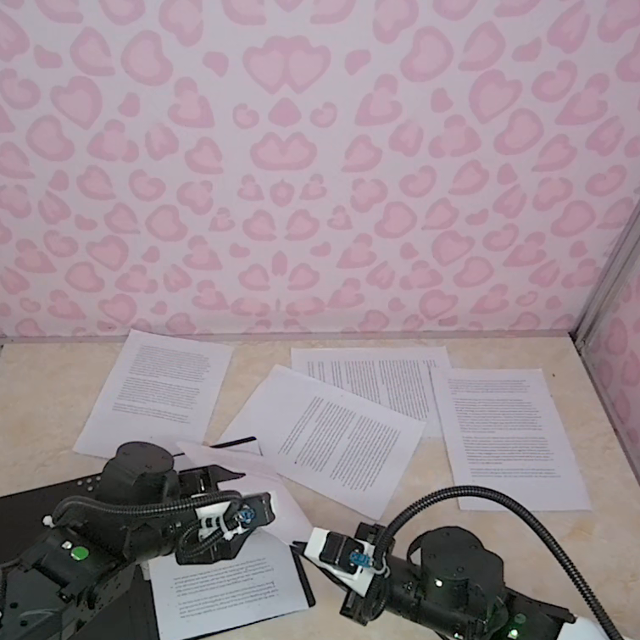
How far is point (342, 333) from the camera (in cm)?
126.4
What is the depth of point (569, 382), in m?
1.170
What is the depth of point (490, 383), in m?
1.162
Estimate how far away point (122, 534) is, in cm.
59.0
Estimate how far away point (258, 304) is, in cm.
121.7
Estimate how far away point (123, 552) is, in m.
0.596
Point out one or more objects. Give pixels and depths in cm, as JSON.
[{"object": "printed sheet", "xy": [418, 375], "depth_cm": 117.5}]
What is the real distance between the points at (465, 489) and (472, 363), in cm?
68.9
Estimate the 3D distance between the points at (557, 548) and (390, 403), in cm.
57.5
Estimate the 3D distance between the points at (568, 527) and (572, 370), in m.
0.352
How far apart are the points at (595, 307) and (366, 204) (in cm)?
50.4
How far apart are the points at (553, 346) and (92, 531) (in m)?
1.002
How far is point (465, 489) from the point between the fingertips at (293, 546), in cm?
23.6
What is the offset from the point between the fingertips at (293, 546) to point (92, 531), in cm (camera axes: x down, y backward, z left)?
-4.5, 12.6, 20.1
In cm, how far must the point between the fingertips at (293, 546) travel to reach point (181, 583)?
25.4
